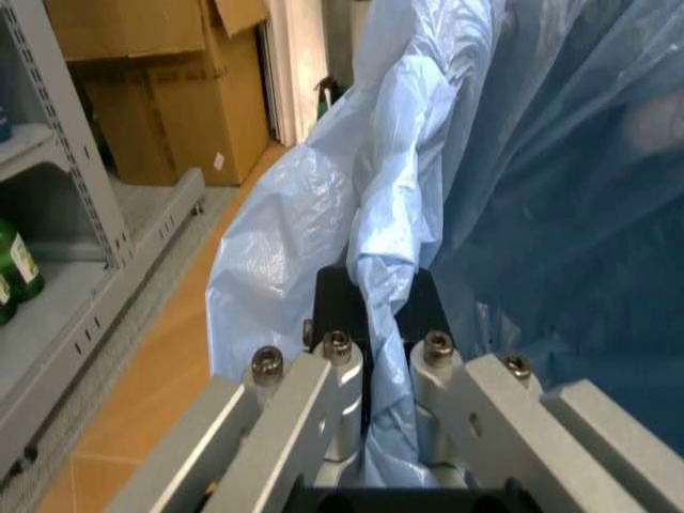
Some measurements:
Let me know the depth of the surface at 241,106. Answer: Measured from the camera, the surface at 241,106 is 1208 mm away.
So which is further, the surface at 81,276 or the surface at 155,157? Answer: Between the surface at 81,276 and the surface at 155,157, the object deeper in the scene is the surface at 155,157.
Check whether the distance from the camera to the surface at 60,383 exceeds 1000 mm. (Y/N) Answer: N
Let me know how far beyond the surface at 22,22 the surface at 98,343 sits along the viewing direction. Answer: The surface at 98,343 is more remote from the camera than the surface at 22,22 by 142 mm.
